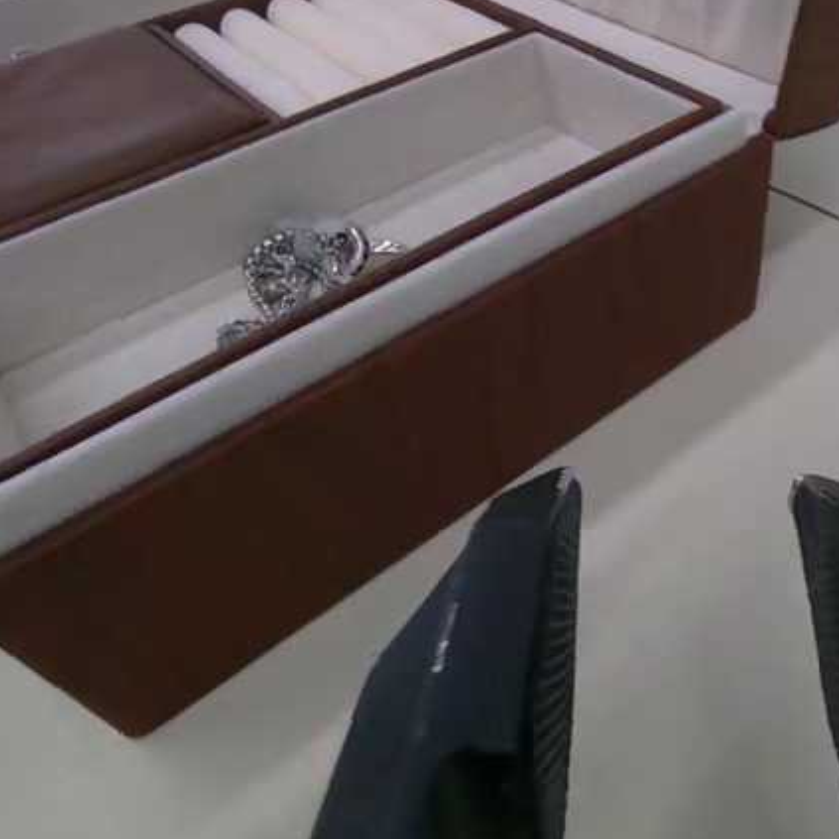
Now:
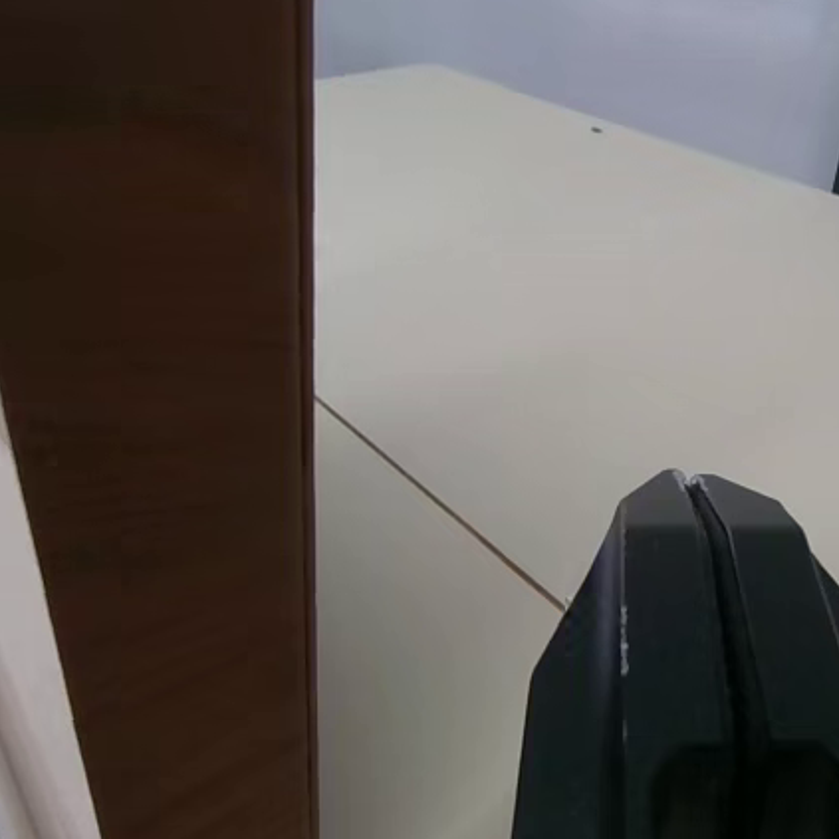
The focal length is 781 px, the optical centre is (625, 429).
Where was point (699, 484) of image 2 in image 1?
on the gripper
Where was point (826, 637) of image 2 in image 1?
on the gripper
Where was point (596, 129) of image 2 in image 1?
out of view
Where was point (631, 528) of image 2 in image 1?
on the gripper
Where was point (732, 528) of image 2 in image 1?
on the gripper
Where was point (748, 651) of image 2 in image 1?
on the gripper
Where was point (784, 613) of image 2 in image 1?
on the gripper
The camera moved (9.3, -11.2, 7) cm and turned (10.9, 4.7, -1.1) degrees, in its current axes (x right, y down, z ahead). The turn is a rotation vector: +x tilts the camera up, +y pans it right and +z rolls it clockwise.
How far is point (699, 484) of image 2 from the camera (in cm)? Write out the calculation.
In image 1: it moves with the camera, so can't triangulate
Depth by eye: about 8.6 cm
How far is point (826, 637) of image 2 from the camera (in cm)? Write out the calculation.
In image 1: it moves with the camera, so can't triangulate
Depth by eye: about 6.5 cm
